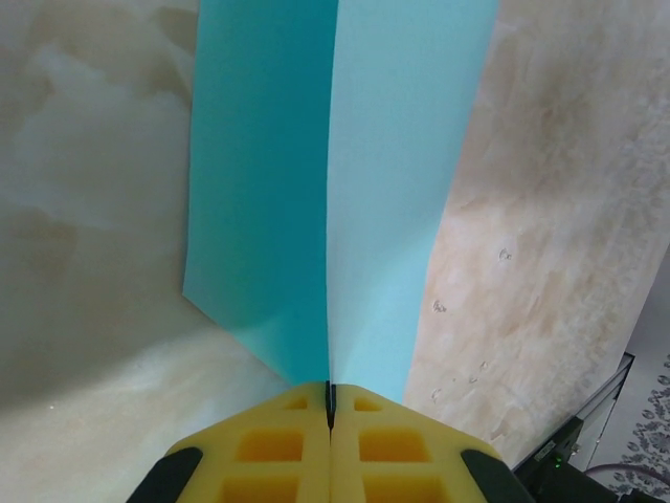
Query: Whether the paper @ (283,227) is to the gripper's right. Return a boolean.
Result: false
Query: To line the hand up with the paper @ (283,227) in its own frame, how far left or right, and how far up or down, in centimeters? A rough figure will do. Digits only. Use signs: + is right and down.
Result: -1, -3
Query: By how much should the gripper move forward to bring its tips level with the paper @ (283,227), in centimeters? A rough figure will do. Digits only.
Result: 3
